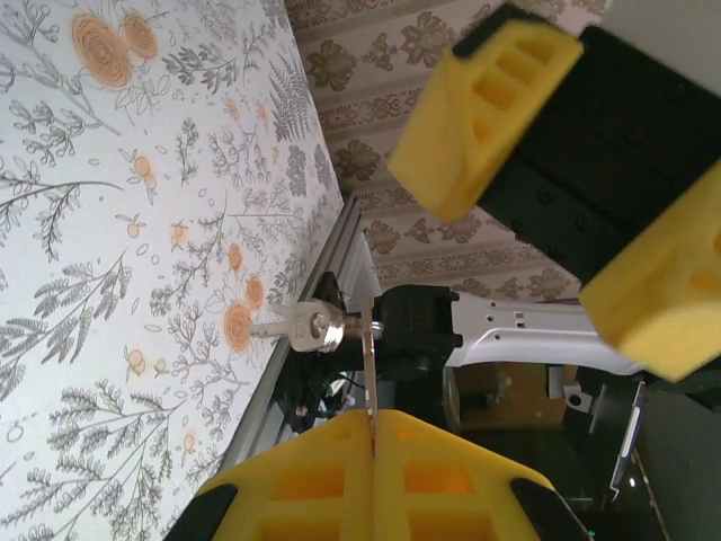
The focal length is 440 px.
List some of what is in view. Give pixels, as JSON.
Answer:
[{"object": "thin key ring", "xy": [371, 389]}]

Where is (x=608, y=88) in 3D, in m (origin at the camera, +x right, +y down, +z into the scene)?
(0.074, -0.055, 0.132)

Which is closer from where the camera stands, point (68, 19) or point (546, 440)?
point (68, 19)

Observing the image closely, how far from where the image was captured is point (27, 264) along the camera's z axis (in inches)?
7.57

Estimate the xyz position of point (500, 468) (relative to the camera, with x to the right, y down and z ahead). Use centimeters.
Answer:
(2.1, 3.0, 6.7)

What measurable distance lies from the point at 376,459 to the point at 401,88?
23.99 inches

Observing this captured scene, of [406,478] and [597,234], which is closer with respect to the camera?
[406,478]

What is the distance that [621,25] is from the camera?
0.430 feet

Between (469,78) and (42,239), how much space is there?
0.664 feet

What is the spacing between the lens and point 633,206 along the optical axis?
5.52 inches

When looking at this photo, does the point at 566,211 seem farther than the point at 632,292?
Yes

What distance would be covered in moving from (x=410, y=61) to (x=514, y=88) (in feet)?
1.776

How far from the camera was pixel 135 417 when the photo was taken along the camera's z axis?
0.238 m

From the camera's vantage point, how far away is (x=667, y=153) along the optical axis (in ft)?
0.425

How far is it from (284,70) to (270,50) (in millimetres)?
31

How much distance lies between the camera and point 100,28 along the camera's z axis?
0.250m

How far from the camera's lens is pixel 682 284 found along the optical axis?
83mm

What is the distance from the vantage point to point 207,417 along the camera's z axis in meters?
0.297
